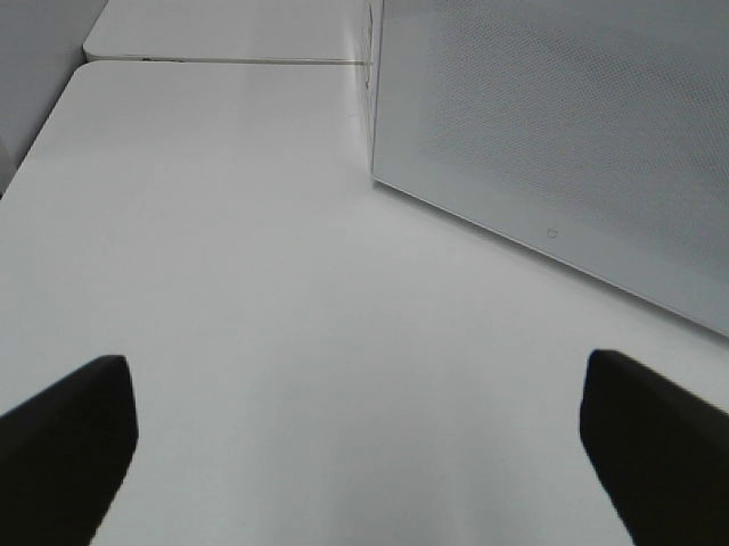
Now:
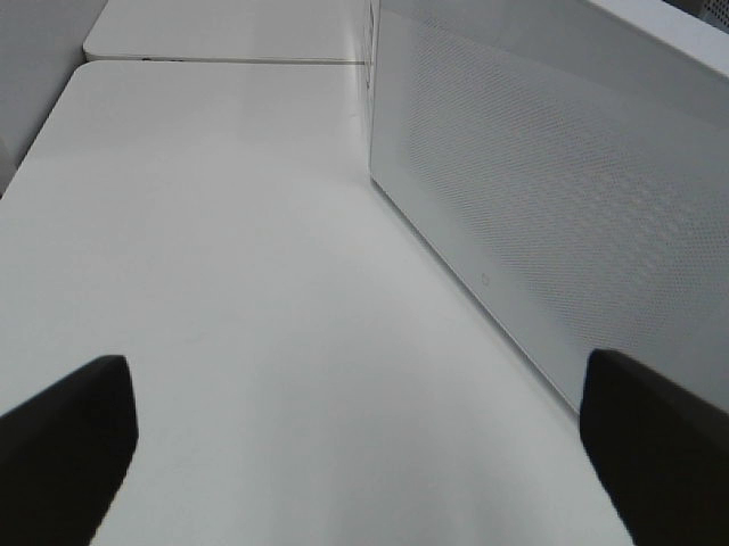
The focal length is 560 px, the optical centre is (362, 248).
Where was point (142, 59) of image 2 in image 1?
[143, 59]
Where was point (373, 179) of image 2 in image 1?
[376, 180]
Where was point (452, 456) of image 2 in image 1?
[451, 457]
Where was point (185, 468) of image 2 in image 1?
[184, 468]
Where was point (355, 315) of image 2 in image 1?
[355, 316]
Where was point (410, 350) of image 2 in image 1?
[409, 351]
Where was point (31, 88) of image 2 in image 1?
[30, 88]
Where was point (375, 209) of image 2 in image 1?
[374, 210]
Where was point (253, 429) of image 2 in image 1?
[252, 429]
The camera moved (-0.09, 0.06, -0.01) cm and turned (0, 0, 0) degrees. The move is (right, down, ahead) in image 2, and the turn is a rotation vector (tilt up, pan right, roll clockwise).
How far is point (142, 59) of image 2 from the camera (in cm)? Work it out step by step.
In image 1: (143, 59)
Lens distortion: small
Corrected for the turn = (143, 59) rotated by (0, 0, 0) degrees = (143, 59)
Shift in x = 143 - 142 = 1 px, too small to triangulate
Depth by eye ~ 67.3 cm
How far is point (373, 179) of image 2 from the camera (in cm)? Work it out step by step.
In image 1: (376, 180)
Lens distortion: small
Corrected for the turn = (376, 180) rotated by (0, 0, 0) degrees = (376, 180)
Shift in x = 376 - 373 = 3 px, too small to triangulate
Depth by eye ~ 53.7 cm
